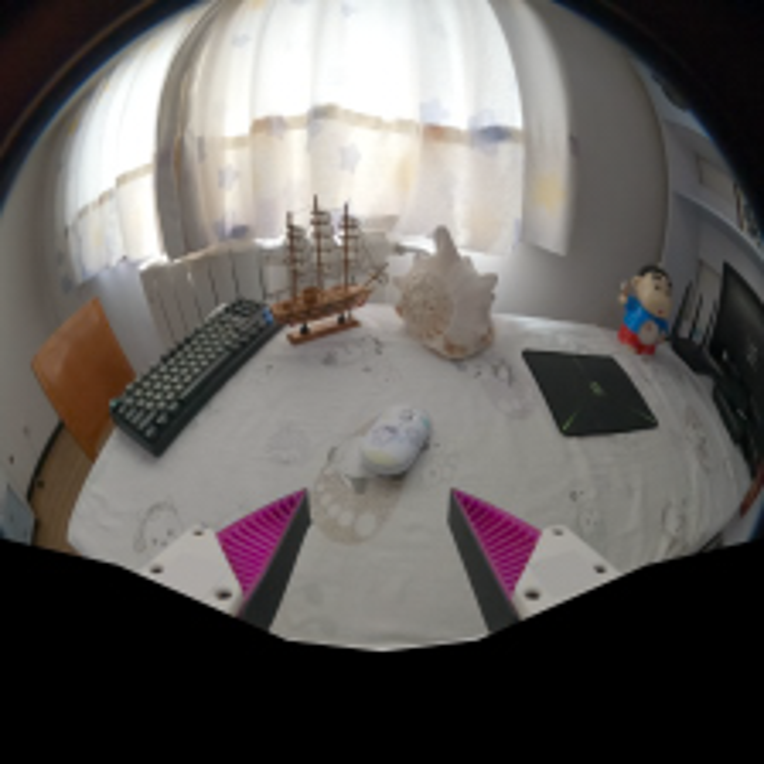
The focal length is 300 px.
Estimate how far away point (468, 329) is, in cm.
45.2
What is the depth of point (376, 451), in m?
0.297
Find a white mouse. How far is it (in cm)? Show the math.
Pixel: (397, 438)
Opposite edges: (372, 425), (418, 455)
Span in the image = sqrt((418 - 372)^2 + (455 - 425)^2) = 55 px
Physical span: about 5.9 cm
Distance from the camera = focal length * physical span / span in the image = 300 * 5.9 / 55 = 32.2 cm
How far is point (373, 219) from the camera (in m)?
0.711
